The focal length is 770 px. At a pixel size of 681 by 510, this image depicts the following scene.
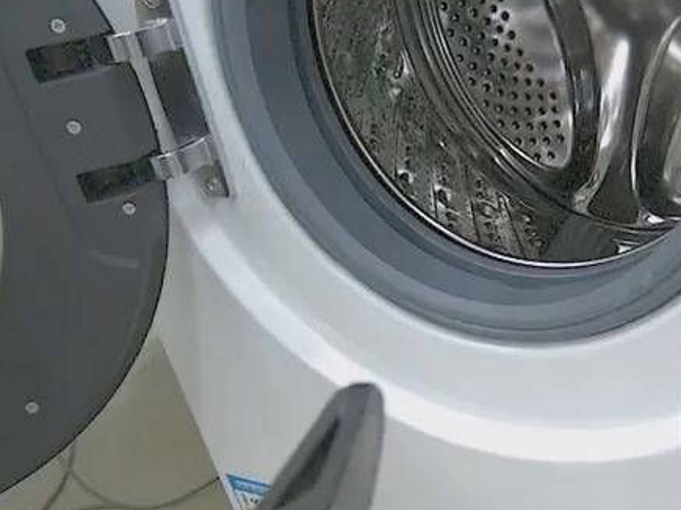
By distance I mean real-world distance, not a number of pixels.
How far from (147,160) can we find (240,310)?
0.122m

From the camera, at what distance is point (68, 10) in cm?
49.6

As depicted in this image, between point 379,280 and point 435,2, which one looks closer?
point 379,280

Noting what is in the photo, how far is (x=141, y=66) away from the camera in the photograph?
0.524 meters

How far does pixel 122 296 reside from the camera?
1.800ft

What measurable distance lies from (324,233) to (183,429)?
0.631 meters

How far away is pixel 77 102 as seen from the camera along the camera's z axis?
509mm

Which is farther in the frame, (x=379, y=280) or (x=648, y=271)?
(x=379, y=280)

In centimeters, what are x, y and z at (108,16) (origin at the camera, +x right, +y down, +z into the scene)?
(-13.7, -14.4, 53.9)

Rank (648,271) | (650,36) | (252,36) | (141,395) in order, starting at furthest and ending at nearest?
1. (141,395)
2. (650,36)
3. (252,36)
4. (648,271)

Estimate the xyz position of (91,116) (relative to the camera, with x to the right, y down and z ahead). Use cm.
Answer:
(-14.2, -7.9, 51.4)

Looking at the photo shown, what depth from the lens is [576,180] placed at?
813 millimetres

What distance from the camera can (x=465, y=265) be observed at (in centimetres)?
54.7

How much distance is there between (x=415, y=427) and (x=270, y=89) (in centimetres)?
24.1

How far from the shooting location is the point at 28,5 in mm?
488

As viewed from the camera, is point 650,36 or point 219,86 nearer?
point 219,86

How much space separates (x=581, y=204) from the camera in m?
0.822

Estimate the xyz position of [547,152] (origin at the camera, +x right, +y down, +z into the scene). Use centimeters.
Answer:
(21.9, -11.2, 81.9)

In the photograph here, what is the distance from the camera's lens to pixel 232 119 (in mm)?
539

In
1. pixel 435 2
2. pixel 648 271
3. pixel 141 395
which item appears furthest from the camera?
pixel 141 395

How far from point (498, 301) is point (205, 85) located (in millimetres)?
231

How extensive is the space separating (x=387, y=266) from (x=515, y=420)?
0.134m

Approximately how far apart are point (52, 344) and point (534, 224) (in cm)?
49.6
